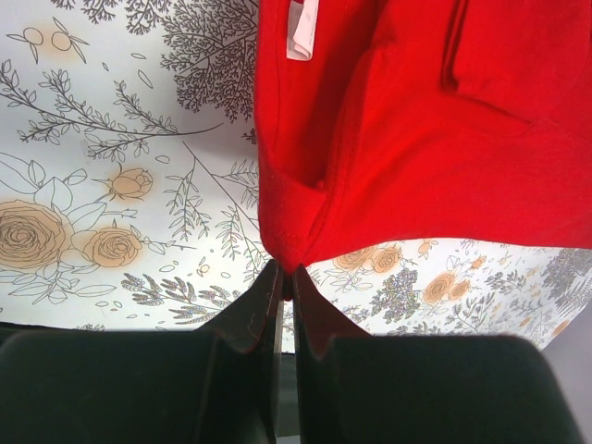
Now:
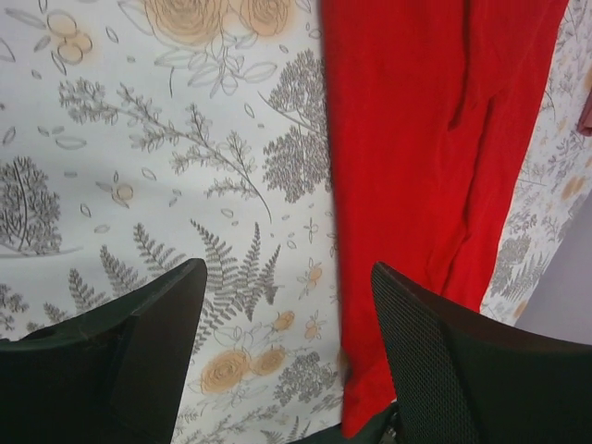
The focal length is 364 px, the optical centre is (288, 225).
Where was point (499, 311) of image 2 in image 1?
[546, 319]
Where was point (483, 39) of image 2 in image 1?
out of view
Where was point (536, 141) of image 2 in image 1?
out of view
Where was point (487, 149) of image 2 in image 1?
out of view
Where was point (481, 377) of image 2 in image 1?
on the gripper
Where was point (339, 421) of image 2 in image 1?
hidden
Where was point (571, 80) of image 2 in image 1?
out of view
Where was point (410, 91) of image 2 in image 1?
out of view
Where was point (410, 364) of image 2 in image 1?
on the gripper
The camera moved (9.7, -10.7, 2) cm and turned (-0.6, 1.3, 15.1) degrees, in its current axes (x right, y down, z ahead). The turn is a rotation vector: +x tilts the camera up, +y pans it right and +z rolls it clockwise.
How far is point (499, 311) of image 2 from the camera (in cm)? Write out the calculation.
Same point in image 1: (546, 319)
Lens distortion: small
With the camera's turn undone = (546, 319) rotated by (0.6, -1.3, -15.1) degrees = (548, 245)
Shift in y = 245 - 311 = -66 px
Pixels from centre = 245 - 225 = 20 px
Depth = (focal length * move down - pixels from centre * move ahead) / shift = (364 * (-10.7) - 20 * 2) / (-66) = (-3894.8 - 40) / (-66) = -3934.8 / (-66) = 59.6 cm
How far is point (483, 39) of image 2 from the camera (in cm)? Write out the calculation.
Same point in image 1: out of view, so can't triangulate
Depth ≈ 25.9 cm
